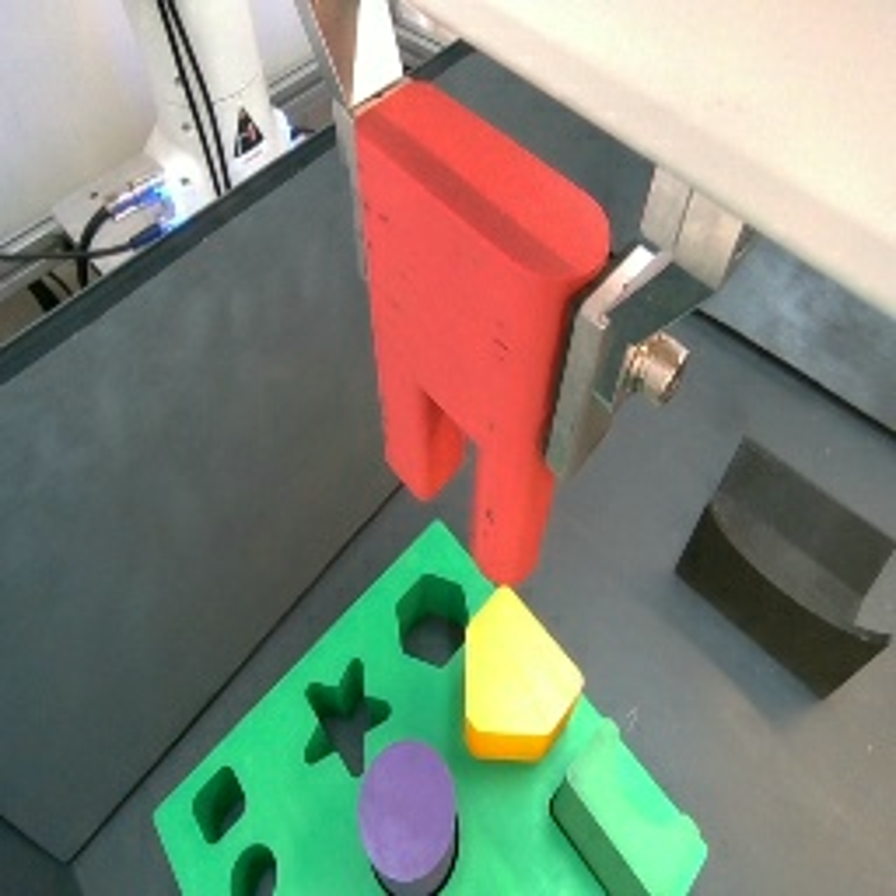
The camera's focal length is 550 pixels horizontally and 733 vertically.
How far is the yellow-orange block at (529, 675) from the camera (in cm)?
30.4
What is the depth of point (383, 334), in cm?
16.7
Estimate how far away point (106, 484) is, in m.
0.36
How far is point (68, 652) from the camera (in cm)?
34.9
